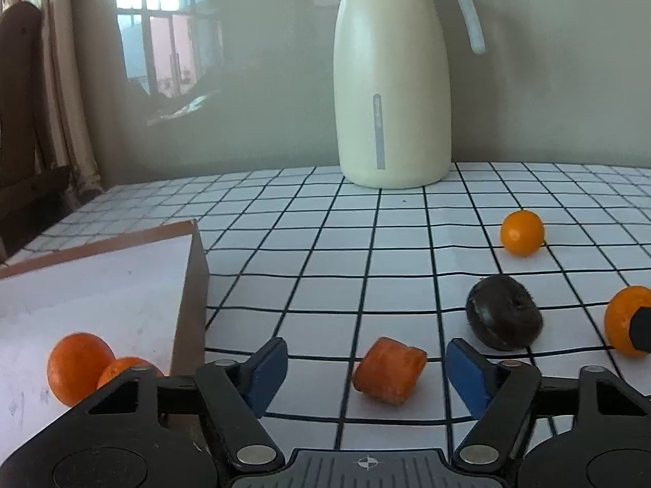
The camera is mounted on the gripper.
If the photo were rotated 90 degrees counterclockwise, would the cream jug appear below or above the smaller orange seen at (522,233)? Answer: below
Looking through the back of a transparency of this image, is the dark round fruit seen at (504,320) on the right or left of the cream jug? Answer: left
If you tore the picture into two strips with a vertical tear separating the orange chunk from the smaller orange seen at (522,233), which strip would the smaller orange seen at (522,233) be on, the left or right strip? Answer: right
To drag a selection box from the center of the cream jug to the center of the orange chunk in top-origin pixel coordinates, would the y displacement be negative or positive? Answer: positive
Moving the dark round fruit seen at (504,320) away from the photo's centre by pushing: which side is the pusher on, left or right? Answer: left
